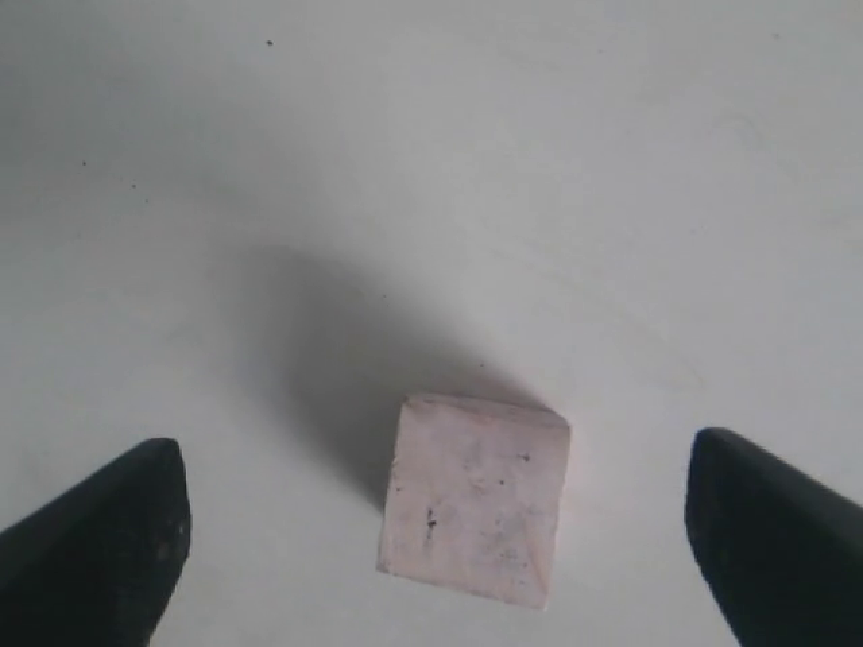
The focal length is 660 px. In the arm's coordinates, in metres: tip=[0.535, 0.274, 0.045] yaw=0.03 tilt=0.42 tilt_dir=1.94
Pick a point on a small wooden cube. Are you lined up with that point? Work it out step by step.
Small wooden cube: pixel (478, 475)
Where the gripper would land: (454, 448)
Gap right in the picture: about 0.005 m
Gap up in the picture: about -0.005 m
Picture right, in the arm's axes = (cos(yaw), sin(yaw)) = (cos(0.03), sin(0.03)) = (1.000, 0.030)
Picture up, in the arm's axes = (-sin(yaw), cos(yaw)) = (-0.030, 1.000)
Move = gap right * picture right + gap up * picture up = 0.005 * (1.000, 0.030) + (-0.005) * (-0.030, 1.000) = (0.005, -0.005) m
Target = tip + move = (0.535, 0.274) + (0.005, -0.005) = (0.540, 0.269) m
Distance to move = sqrt(0.005^2 + (-0.005)^2) = 0.007 m
Lined up (within 0.02 m)? 0.007 < 0.02, so yes
